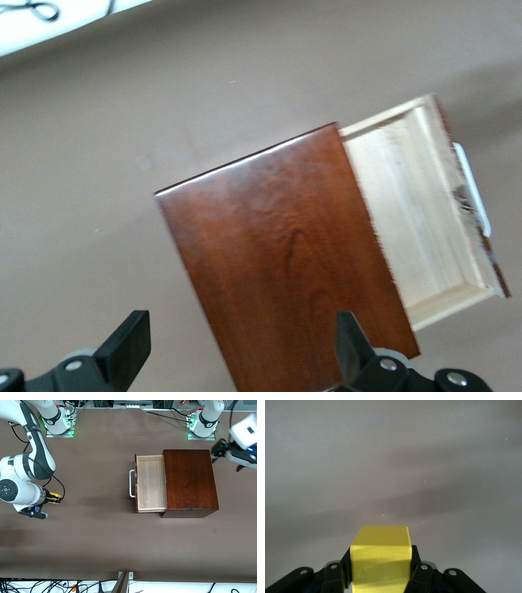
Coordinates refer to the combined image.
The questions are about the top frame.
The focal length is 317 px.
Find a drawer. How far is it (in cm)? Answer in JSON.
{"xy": [419, 212], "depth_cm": 51.6}
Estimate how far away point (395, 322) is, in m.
0.429
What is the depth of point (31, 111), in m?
0.601
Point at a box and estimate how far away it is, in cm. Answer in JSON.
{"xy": [286, 254], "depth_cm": 41.9}
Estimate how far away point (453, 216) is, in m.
0.493
